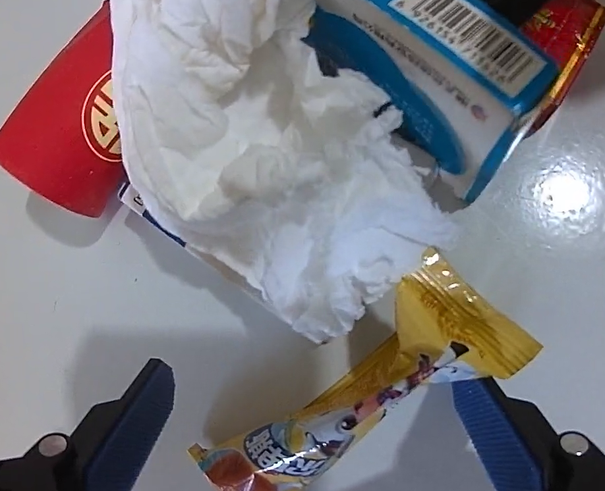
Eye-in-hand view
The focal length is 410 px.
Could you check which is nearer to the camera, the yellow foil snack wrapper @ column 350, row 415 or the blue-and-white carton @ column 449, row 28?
the blue-and-white carton
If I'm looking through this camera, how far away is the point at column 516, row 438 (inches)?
2.6 inches
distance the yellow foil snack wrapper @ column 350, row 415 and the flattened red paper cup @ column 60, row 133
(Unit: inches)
4.5 inches
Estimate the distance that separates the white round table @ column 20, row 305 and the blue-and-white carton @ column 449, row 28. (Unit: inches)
7.4 inches
